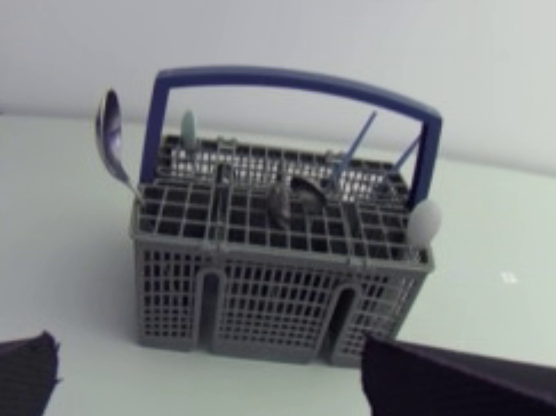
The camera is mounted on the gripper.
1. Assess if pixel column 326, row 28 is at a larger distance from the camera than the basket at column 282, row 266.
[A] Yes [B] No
[A] Yes
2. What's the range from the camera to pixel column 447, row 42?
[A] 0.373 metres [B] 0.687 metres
[B] 0.687 metres
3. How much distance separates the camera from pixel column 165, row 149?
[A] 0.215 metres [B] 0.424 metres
[B] 0.424 metres
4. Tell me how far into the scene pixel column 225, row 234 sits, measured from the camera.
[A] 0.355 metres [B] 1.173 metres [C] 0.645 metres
[A] 0.355 metres
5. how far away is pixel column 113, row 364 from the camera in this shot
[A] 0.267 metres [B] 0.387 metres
[B] 0.387 metres
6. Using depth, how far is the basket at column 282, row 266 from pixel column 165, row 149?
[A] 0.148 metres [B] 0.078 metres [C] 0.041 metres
[A] 0.148 metres
